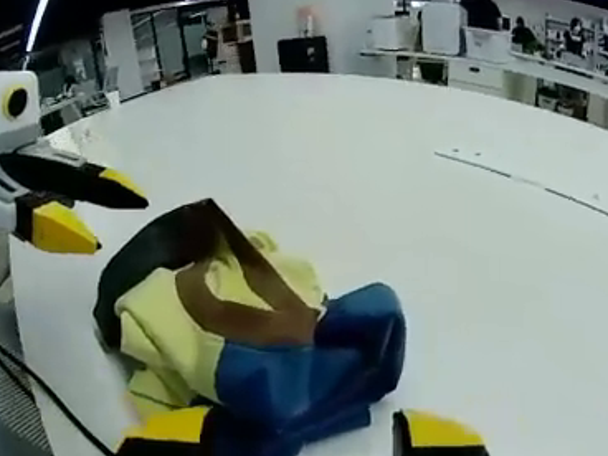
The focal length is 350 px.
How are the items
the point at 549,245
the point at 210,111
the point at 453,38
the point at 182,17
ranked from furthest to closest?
the point at 182,17 → the point at 453,38 → the point at 210,111 → the point at 549,245

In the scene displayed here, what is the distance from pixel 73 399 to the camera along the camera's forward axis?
0.601 feet

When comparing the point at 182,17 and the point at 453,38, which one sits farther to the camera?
the point at 182,17

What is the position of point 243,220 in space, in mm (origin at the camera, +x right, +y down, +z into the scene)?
(-63, -8, 365)

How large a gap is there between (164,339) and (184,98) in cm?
118.8

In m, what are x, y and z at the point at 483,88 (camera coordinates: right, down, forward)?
(1.155, -0.915, 1.917)

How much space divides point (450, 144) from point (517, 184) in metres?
0.15

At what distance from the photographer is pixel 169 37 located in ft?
16.07

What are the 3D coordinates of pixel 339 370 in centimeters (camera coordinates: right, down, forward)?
(1.7, 6.5, 15.0)

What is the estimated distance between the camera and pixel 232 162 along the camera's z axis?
0.52m

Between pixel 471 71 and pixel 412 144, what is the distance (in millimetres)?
1883

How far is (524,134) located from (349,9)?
8.049 ft

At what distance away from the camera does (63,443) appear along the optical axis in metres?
0.15

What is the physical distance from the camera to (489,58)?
1862 mm

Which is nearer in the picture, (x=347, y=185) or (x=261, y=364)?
(x=261, y=364)

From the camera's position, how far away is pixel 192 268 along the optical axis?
21.5cm

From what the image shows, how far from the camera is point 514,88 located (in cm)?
208.7

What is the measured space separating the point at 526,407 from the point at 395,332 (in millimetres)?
108

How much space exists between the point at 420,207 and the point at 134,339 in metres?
0.30

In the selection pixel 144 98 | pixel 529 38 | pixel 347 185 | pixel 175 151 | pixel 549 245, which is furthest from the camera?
pixel 529 38

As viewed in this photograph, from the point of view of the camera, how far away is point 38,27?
363.2cm

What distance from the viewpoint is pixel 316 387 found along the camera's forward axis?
14.3cm

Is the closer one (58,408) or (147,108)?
(58,408)
